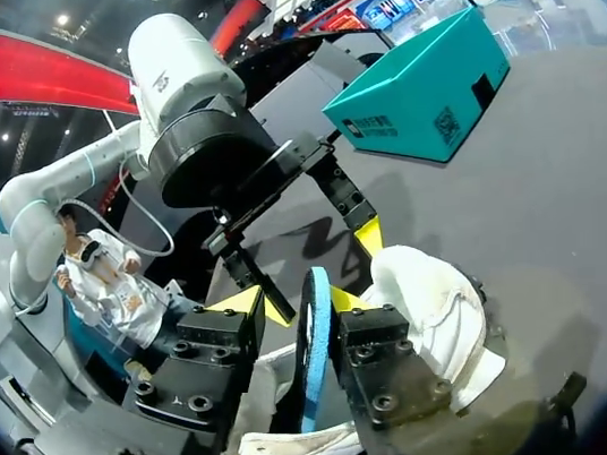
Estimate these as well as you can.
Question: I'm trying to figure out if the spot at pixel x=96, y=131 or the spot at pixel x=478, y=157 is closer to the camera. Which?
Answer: the spot at pixel x=478, y=157

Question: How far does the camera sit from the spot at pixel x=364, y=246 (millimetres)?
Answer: 161mm

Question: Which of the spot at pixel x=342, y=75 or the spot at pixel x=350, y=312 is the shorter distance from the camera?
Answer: the spot at pixel x=350, y=312

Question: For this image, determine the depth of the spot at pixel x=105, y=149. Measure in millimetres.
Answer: 422mm

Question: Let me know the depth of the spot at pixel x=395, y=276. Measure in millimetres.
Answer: 105mm

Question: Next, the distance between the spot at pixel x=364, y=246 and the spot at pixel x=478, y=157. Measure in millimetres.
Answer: 229mm

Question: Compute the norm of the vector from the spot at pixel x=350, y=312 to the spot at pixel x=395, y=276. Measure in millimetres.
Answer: 30mm

